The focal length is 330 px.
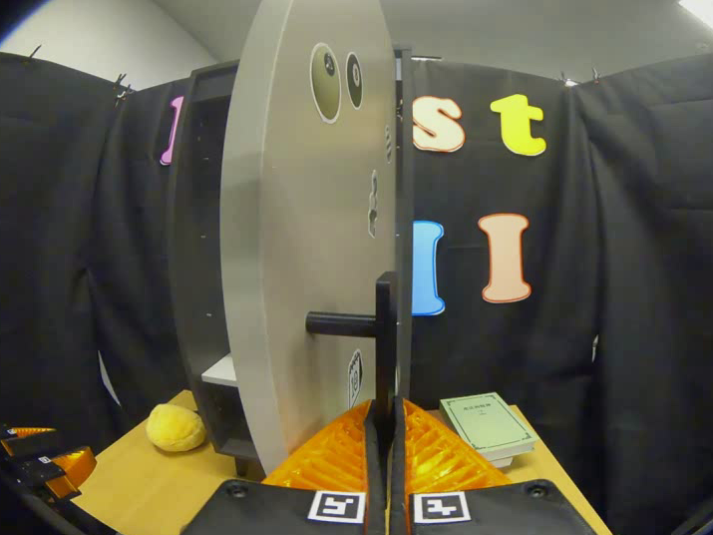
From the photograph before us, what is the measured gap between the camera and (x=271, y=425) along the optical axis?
0.100m

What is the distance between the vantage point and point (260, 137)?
0.286 ft

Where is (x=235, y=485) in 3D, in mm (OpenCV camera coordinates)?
(-36, 68, 64)

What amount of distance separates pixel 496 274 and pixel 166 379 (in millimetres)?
1025

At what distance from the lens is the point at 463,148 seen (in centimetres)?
89.2

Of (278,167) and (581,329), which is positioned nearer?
(278,167)

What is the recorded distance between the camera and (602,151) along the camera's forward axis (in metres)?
0.745

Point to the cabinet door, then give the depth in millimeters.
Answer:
(305, 232), 122 millimeters

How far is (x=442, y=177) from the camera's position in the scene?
2.930ft

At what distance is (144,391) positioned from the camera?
735 millimetres

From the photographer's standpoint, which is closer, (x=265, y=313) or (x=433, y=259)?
(x=265, y=313)

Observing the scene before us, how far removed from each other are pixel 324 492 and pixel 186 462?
0.427 meters

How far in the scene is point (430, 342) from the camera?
0.898 metres

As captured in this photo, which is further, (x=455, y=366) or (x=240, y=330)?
(x=455, y=366)

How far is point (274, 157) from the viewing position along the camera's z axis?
0.095 meters

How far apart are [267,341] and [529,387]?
1044 mm

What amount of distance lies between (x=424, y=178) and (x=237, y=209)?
881 mm

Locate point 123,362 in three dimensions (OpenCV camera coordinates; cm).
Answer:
(-71.1, 31.6, 72.8)
